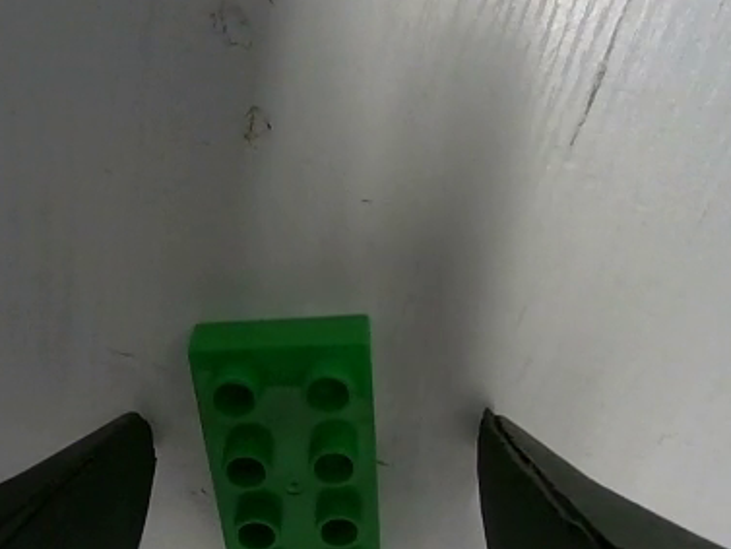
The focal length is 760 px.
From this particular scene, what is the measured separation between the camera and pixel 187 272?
0.429ft

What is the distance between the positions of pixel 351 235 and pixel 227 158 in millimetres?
24

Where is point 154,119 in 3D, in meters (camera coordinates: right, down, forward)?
(-0.033, -0.024, 0.119)

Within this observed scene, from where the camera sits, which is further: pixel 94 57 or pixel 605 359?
pixel 605 359

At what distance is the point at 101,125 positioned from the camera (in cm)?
11.9

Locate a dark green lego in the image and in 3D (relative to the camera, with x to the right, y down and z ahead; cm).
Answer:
(286, 458), at (-1.5, 3.4, 13.9)

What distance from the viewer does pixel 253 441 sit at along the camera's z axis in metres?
0.13

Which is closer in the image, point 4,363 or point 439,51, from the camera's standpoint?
point 439,51

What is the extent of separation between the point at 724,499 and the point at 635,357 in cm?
4.4

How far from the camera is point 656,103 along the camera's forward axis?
4.73 inches

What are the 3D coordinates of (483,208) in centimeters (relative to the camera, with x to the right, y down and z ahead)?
(1.9, -1.1, 12.7)

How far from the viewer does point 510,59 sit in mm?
117

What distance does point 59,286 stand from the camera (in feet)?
0.43

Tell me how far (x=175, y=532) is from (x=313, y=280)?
0.07 meters

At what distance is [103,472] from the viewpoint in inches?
4.51

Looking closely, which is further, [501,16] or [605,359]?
[605,359]

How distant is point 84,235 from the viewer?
12.7 centimetres

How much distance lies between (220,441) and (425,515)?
0.05 m
